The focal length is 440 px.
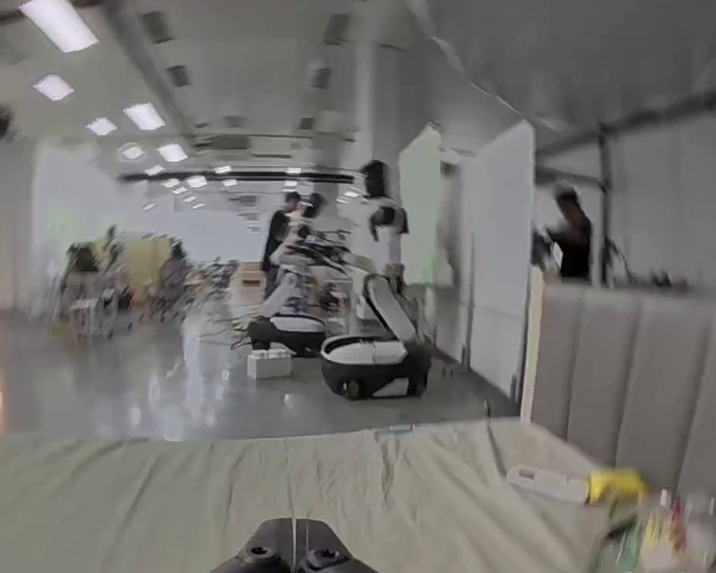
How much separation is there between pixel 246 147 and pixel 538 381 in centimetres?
520.9

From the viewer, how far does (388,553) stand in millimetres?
463

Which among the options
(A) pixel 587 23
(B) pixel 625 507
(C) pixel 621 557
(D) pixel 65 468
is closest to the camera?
(C) pixel 621 557

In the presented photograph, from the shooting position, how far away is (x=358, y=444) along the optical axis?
2.497ft

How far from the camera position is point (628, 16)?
2.703ft

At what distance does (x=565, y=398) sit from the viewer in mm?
879

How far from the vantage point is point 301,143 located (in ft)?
17.773

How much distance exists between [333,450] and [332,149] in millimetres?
5094

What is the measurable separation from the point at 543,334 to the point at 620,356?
0.779 feet

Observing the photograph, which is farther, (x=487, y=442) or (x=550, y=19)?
(x=550, y=19)

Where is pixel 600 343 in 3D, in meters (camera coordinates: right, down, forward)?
(0.469, 0.098, 0.773)

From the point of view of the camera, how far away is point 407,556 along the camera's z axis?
0.454 m

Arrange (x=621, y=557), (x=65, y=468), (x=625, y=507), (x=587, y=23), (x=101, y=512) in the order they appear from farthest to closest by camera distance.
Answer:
(x=587, y=23) > (x=65, y=468) > (x=101, y=512) > (x=625, y=507) > (x=621, y=557)

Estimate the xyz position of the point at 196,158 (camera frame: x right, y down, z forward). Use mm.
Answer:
(-2051, -1706, 5383)

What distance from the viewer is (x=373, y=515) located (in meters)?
0.544

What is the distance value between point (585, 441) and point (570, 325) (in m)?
0.239

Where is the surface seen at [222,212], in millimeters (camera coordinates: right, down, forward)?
(-1701, -963, 5416)

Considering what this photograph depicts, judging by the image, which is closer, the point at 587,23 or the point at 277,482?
the point at 277,482

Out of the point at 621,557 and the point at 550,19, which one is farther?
the point at 550,19

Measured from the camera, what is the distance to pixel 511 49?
101.0 centimetres

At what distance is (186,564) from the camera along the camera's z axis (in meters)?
0.445

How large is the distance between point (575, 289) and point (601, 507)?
0.468 meters

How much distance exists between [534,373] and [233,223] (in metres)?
4.962
